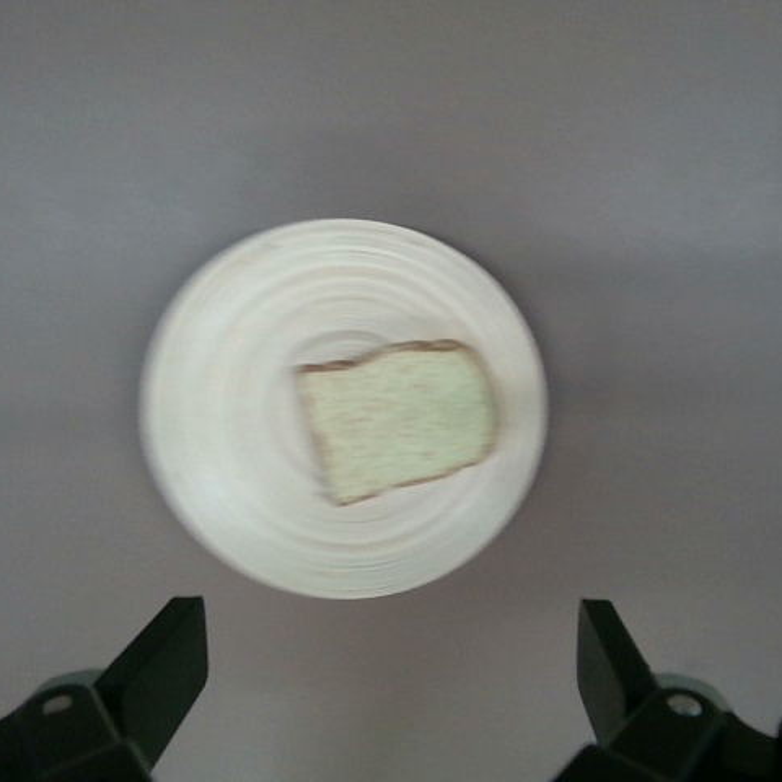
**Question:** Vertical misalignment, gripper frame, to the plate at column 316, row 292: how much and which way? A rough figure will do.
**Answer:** Approximately 12 cm up.

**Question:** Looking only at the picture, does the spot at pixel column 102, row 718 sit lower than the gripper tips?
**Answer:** Yes.

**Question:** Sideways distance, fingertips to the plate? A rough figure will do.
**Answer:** Maybe 8 cm left.

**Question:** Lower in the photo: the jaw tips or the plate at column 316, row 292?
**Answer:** The jaw tips are lower in the photo.

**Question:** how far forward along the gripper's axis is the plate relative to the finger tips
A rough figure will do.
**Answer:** Around 34 cm forward.

